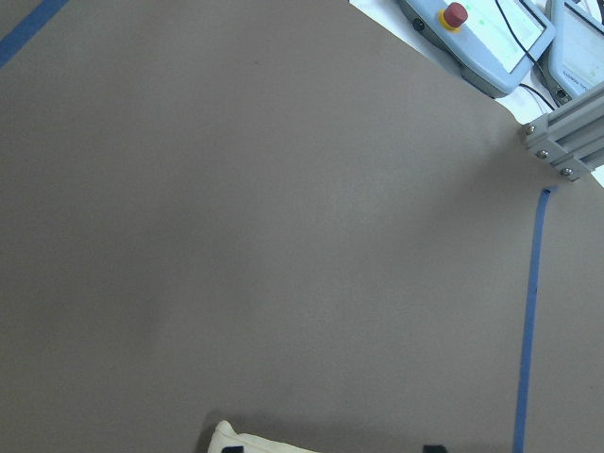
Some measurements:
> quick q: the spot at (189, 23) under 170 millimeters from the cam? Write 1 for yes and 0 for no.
0
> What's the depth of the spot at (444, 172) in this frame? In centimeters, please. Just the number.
35.9
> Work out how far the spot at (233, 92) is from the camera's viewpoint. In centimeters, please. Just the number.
29.6
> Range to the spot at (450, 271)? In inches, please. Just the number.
12.8
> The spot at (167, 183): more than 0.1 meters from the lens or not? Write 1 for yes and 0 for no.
1
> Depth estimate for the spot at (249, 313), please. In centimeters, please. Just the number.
25.1
